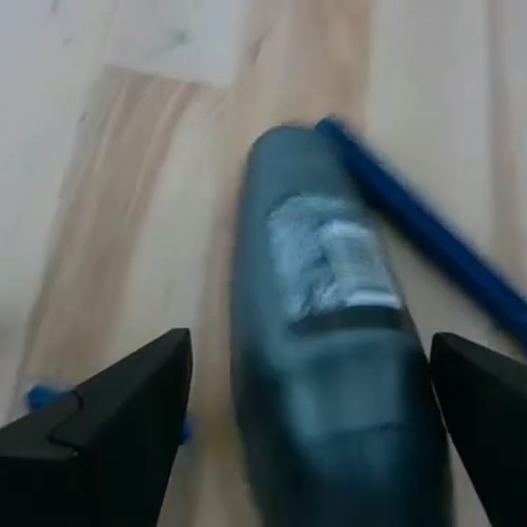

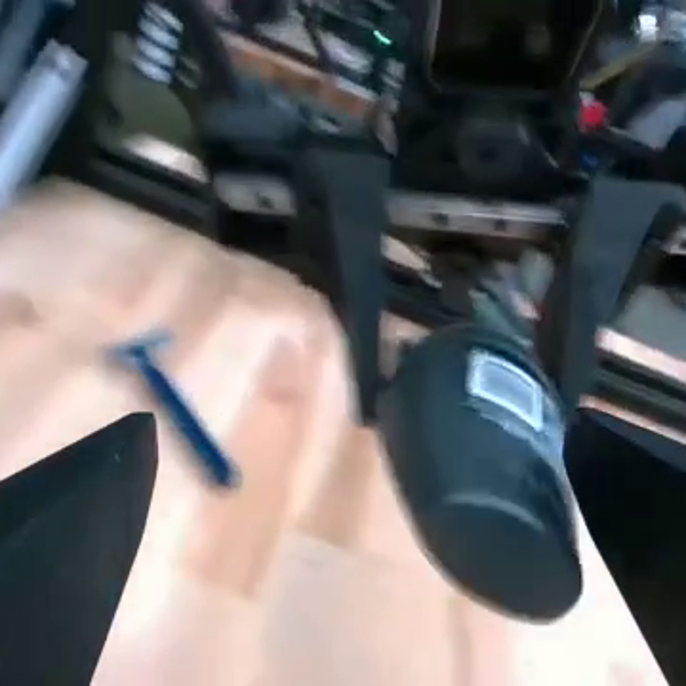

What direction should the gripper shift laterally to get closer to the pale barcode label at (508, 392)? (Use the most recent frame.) Right.
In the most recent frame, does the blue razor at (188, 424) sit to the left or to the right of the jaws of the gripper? Left.
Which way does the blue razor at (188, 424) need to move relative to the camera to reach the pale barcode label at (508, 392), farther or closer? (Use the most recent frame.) Closer.
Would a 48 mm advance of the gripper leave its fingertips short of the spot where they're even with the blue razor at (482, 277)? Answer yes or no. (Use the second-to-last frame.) No.
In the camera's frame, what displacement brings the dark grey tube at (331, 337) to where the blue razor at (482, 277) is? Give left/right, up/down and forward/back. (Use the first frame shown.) Right by 50 mm, then up by 11 mm, then forward by 42 mm.
